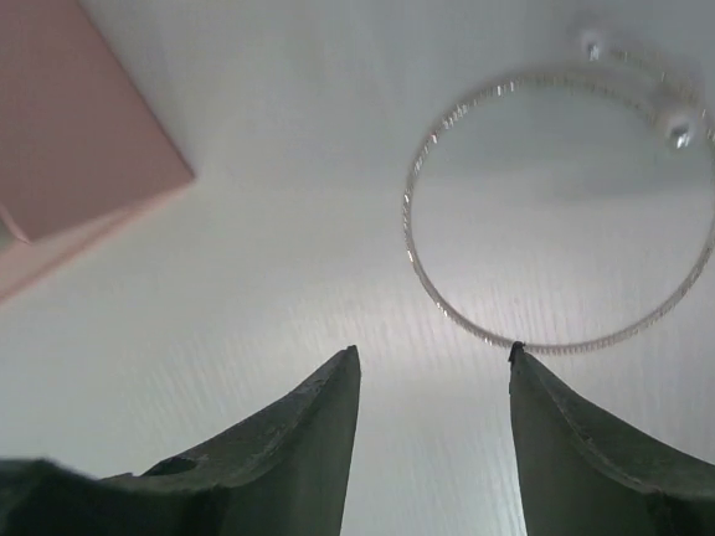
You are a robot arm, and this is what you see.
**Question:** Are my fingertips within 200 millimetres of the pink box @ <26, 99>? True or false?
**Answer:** true

